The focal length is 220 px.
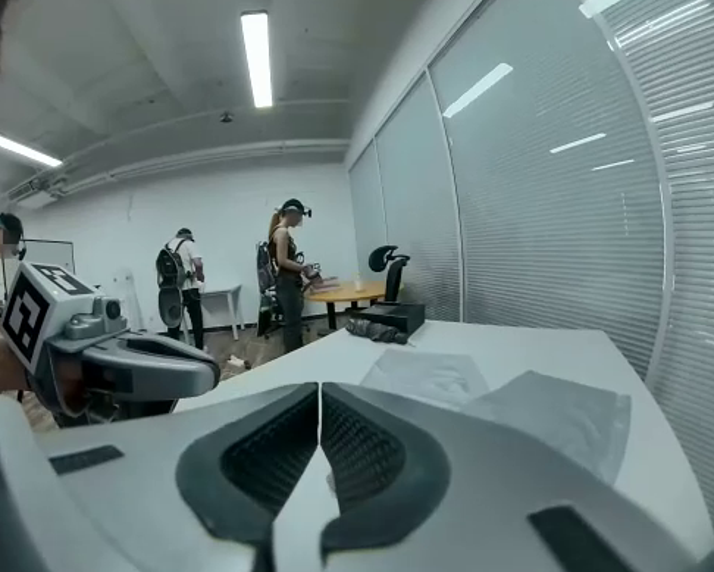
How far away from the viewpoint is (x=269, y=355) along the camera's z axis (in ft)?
7.091

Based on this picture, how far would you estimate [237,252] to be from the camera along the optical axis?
2863 mm

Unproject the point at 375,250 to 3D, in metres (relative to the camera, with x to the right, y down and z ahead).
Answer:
(0.107, -0.199, 1.259)

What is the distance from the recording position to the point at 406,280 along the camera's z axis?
6.957ft

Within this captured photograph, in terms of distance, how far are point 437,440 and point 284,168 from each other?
3.603 metres

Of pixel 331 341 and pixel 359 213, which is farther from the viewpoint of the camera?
pixel 359 213

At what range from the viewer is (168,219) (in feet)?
8.196

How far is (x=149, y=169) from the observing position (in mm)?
2087

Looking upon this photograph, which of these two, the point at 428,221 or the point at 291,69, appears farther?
the point at 291,69

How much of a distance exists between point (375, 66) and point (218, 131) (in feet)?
8.221

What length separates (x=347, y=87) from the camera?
8.340ft

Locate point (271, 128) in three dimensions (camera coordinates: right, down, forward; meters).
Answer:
(-1.286, -2.452, 2.790)

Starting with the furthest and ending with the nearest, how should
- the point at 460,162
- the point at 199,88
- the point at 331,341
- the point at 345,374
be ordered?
1. the point at 199,88
2. the point at 460,162
3. the point at 331,341
4. the point at 345,374

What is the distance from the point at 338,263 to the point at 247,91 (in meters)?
2.918

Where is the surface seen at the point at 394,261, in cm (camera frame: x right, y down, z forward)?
(21.2, -13.8, 124.7)

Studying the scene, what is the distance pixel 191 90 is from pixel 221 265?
258.2 cm

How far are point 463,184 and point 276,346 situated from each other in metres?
2.341

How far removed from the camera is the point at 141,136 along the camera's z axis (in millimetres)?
2075

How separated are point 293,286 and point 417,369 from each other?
4.519 feet

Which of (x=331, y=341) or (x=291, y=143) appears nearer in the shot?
(x=331, y=341)

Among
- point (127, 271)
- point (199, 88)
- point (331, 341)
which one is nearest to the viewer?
point (331, 341)

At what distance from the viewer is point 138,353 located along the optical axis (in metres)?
0.117

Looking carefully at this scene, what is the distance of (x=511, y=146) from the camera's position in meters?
0.880
